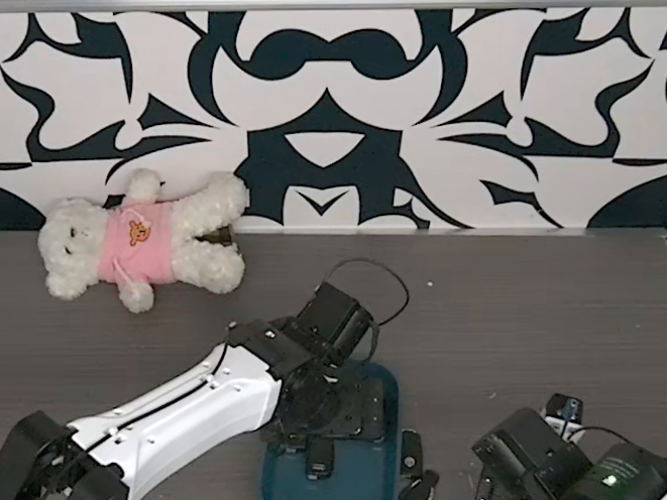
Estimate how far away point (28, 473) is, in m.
0.49
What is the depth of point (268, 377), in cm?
61.5
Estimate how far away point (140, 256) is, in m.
1.10
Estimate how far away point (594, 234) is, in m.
1.26
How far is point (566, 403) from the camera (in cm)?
74.4
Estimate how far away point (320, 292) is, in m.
0.72
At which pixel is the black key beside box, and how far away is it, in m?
(419, 491), 0.946 m
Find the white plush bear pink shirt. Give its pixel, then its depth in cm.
(137, 244), 110.1 cm
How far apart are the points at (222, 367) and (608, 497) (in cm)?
30.6
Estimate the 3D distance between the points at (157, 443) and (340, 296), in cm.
25.9
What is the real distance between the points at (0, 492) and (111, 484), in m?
0.08
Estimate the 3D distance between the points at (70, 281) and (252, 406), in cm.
61.0
